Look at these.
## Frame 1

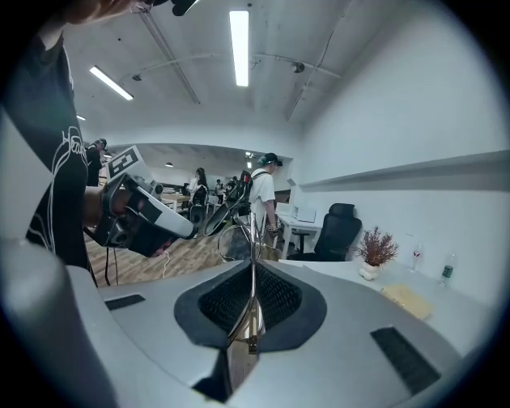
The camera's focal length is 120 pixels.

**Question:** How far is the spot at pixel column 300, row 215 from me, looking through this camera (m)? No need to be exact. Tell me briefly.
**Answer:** Depth: 2.1 m.

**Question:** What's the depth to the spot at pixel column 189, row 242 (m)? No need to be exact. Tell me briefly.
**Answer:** About 2.1 m.

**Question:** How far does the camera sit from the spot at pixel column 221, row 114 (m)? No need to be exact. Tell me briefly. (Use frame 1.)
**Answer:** Maybe 2.6 m.

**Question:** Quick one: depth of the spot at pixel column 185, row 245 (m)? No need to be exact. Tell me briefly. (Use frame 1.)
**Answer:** 2.0 m.

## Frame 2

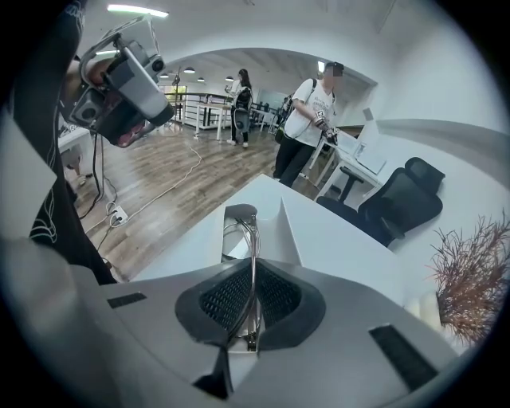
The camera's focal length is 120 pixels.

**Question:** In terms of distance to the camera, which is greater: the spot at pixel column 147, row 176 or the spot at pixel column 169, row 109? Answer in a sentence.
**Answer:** My answer is the spot at pixel column 147, row 176.

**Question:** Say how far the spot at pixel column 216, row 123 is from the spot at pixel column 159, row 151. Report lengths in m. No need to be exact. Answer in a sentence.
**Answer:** They're about 2.2 m apart.

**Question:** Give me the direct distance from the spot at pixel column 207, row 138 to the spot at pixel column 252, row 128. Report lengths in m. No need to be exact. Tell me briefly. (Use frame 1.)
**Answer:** Approximately 1.1 m.

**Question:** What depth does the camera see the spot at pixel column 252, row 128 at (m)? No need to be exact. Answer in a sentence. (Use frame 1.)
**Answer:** I'd say 2.7 m.

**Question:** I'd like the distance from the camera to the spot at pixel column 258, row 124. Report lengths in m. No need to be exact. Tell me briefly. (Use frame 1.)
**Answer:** About 2.7 m.

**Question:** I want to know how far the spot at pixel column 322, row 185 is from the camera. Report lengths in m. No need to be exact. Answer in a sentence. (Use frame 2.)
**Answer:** The spot at pixel column 322, row 185 sits about 2.1 m away.

